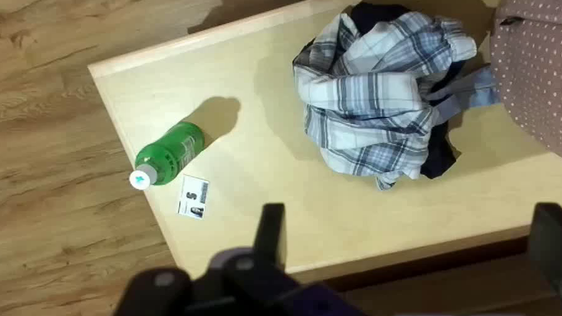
the spot at (530,99) camera range	608 mm
depth to the crumpled white-and-grey plaid cloth at (370,99)	623 mm
farther item, the spot at (545,287) vs the spot at (26,286)	The spot at (26,286)
depth to the spot at (377,161)	667 mm
